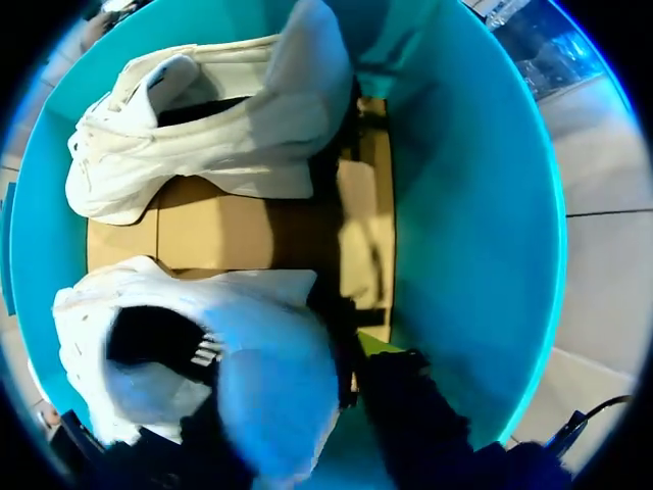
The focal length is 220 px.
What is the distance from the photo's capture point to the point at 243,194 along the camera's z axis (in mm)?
158

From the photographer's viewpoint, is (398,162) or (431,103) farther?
(398,162)

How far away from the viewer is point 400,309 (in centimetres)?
15.5

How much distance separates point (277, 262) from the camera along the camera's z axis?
162 mm

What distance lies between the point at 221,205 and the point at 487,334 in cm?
19.0

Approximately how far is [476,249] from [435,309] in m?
0.046

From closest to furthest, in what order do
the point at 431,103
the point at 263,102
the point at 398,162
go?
the point at 263,102
the point at 431,103
the point at 398,162

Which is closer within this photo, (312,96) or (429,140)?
(312,96)

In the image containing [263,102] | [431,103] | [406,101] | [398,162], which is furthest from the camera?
[398,162]

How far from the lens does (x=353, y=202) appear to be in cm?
16.7

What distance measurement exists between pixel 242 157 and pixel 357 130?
0.110 meters

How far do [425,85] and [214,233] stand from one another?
7.42 inches

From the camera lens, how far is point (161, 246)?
0.505ft

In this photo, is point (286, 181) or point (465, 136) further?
point (286, 181)

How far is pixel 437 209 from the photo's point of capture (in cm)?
10.8

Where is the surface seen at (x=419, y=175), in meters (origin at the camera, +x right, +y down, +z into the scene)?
(0.061, -0.048, 0.124)

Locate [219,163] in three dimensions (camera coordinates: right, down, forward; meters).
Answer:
(-0.061, -0.050, 0.108)

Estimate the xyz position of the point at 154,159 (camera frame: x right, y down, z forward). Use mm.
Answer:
(-90, -48, 80)

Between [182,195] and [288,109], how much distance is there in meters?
0.135

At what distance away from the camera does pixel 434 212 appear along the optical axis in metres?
0.112

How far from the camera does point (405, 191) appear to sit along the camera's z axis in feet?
0.484

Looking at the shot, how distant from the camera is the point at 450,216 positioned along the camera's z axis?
9.6cm

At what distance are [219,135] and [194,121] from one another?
0.015 meters
